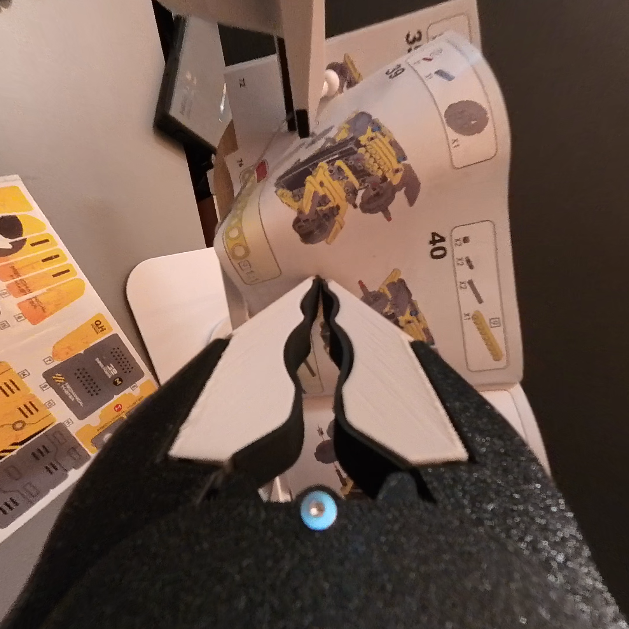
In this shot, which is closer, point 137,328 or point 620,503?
point 620,503

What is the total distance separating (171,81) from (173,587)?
0.352 meters

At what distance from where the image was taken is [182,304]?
0.288 meters

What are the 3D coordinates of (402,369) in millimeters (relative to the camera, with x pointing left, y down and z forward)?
(-24, 15, 85)

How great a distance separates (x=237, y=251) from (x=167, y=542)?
0.126m

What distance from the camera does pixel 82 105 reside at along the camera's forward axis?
0.240 m

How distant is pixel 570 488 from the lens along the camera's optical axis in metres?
0.150

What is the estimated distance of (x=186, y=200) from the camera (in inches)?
11.91

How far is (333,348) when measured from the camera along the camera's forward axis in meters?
0.111

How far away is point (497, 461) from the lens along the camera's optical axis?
6.3cm

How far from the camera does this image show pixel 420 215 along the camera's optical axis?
0.142 m

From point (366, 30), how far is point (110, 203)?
0.711ft

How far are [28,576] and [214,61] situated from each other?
434 mm

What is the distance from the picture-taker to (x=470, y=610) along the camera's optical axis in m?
0.042

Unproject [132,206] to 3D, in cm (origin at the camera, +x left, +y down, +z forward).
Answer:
(15.0, -9.0, 26.4)

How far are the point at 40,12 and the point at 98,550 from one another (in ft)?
1.117

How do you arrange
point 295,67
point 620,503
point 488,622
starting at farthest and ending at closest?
point 620,503 > point 295,67 > point 488,622

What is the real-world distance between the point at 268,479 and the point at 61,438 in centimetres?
22.2

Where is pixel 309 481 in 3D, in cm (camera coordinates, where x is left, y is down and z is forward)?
(0.2, 9.2, 17.5)

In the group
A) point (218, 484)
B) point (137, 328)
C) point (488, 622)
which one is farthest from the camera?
point (137, 328)

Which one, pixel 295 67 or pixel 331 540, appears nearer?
pixel 331 540

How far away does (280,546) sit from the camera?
0.159ft

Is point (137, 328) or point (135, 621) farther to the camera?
point (137, 328)
